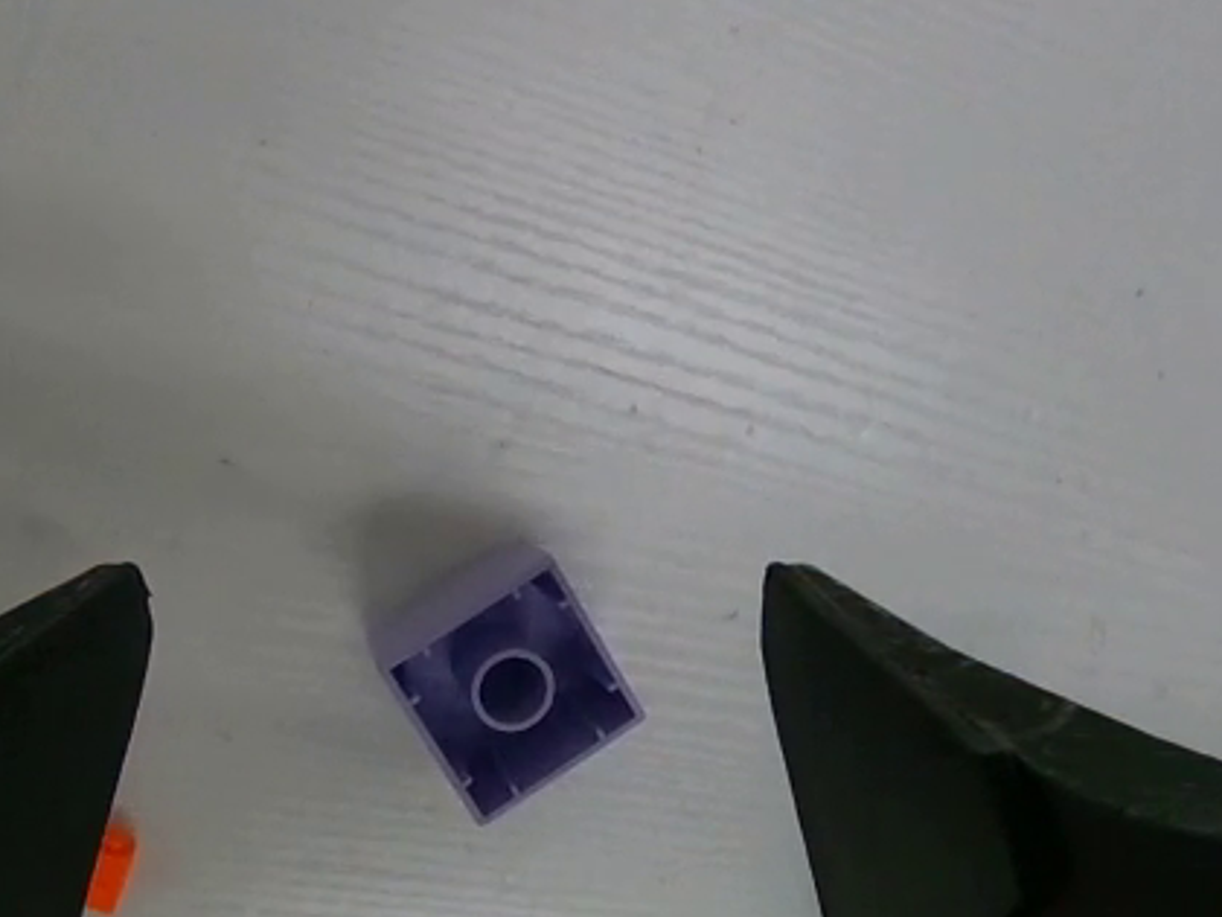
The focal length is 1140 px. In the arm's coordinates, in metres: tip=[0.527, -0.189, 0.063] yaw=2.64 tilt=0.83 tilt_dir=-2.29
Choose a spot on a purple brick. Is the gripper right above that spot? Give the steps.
Purple brick: pixel (498, 668)
Spot straight below the gripper: (399, 543)
Gap right in the picture ≈ 0.013 m
Gap up in the picture ≈ -0.018 m
Picture right, in the arm's axes = (cos(yaw), sin(yaw)) = (cos(2.64), sin(2.64)) = (-0.877, 0.481)
Picture up, in the arm's axes = (-sin(yaw), cos(yaw)) = (-0.481, -0.877)
Move = gap right × picture right + gap up × picture up = 0.013 × (-0.877, 0.481) + (-0.018) × (-0.481, -0.877) = (-0.003, 0.022) m
Goal = tip + move = (0.527, -0.189) + (-0.003, 0.022) = (0.524, -0.167) m
Length of the move = √((-0.003)² + 0.022²) = 0.022 m
Lined up (within 0.02 m)? 0.022 ≥ 0.02, so no
